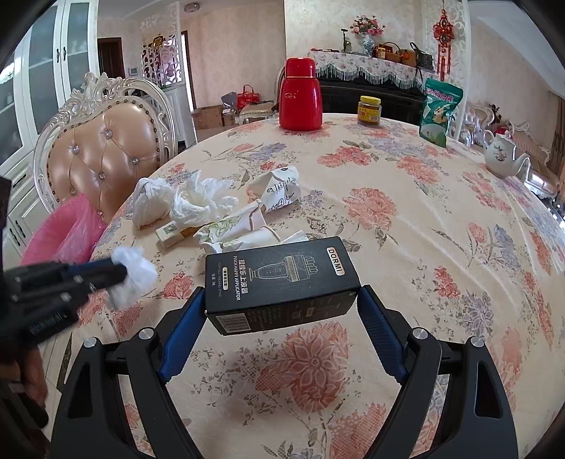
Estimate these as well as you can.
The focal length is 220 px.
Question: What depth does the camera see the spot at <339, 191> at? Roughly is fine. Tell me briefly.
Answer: Approximately 351 millimetres.

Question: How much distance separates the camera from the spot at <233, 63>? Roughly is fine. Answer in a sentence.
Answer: I'd estimate 2942 millimetres.

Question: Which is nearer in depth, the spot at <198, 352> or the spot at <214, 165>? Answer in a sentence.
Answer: The closer one is the spot at <198, 352>.

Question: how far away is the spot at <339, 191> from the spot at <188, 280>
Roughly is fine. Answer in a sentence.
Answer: It comes to 267 millimetres.

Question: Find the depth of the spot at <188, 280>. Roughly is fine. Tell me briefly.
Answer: Roughly 224 millimetres.

